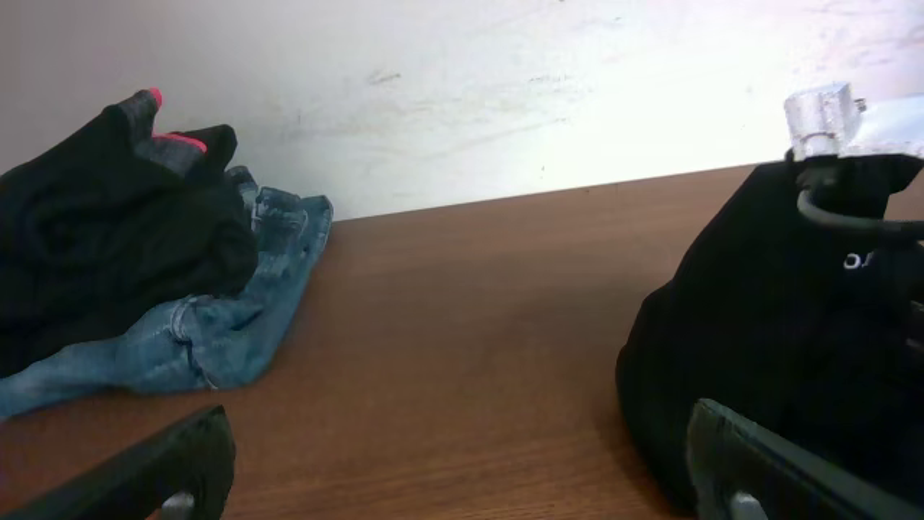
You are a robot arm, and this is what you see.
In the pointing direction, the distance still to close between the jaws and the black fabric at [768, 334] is 14.1 cm.
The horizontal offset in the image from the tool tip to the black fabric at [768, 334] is 16.8 cm to the right.
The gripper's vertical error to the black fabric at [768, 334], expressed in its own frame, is 7.6 cm down.
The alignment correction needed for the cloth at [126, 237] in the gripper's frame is 25.7 cm to the left and 6.8 cm down.
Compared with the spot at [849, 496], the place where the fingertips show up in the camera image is higher.
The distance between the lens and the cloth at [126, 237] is 35.4 cm.
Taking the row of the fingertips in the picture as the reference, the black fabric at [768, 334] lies above it.
